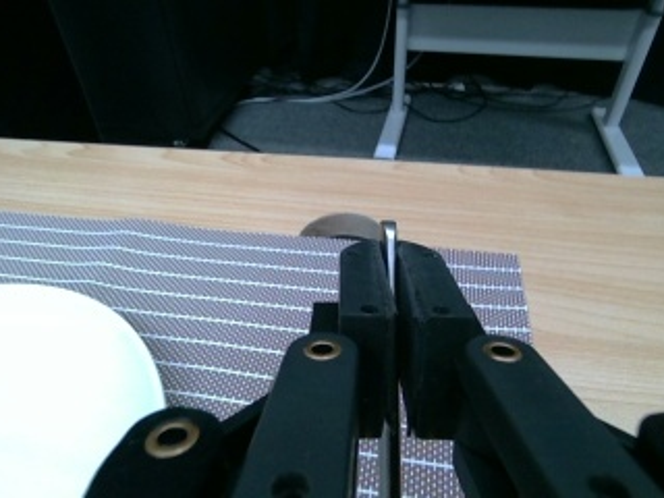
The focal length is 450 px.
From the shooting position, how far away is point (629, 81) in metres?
1.366

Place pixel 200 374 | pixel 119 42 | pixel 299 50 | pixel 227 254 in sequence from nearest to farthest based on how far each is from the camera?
pixel 200 374, pixel 227 254, pixel 119 42, pixel 299 50

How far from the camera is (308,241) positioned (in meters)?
0.253

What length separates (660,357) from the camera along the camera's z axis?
186mm

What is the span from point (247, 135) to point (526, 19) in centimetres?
99.1

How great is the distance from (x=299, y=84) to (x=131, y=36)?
0.812 m

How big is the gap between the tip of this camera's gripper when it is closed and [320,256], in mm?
133

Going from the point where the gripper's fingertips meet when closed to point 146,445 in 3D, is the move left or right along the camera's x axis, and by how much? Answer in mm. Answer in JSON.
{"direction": "left", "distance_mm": 35}

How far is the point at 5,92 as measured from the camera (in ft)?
4.169

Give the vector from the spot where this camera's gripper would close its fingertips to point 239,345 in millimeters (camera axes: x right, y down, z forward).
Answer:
(-54, 35, 92)

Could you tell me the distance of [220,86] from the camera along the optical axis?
160.2 centimetres

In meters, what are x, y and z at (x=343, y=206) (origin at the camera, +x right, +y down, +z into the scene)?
(0.007, -0.026, 0.276)

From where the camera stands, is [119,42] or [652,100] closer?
[119,42]

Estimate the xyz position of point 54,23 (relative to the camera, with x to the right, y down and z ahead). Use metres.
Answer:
(-0.702, -0.571, 1.158)

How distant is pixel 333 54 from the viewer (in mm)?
1839

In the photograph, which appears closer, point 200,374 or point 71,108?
point 200,374

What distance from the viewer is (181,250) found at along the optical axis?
254mm

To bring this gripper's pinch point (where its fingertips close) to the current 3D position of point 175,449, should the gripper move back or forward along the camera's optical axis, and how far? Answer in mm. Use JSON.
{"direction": "back", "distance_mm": 57}

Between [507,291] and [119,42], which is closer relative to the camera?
[507,291]

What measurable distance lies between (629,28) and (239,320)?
5.253 ft

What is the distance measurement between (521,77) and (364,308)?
1946mm

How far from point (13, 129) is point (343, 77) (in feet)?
3.879

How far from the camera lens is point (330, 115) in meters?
1.715

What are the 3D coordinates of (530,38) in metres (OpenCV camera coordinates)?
(0.626, -0.666, 1.394)

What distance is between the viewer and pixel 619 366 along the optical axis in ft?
0.604

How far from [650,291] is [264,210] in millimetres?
211

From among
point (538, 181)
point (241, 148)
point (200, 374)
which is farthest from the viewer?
point (241, 148)
